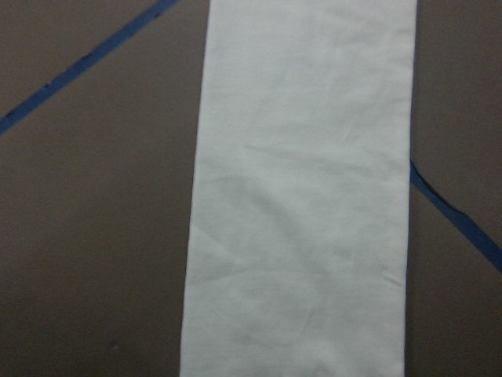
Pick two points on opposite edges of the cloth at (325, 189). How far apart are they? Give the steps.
True span ≈ 12.4 cm
Edges: (193, 185), (407, 192)
Apparent span = √((407 − 193)² + (192 − 185)²) = 214 px
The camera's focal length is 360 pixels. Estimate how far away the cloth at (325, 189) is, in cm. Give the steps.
Distance = focal length × true span / apparent span = 360 × 12.4 / 214 = 20.9 cm
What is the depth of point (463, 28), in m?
0.223
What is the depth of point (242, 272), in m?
0.209
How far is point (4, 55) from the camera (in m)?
0.240
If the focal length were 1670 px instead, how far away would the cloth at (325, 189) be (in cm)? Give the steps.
Distance = focal length × true span / apparent span = 1670 × 12.4 / 214 = 96.8 cm
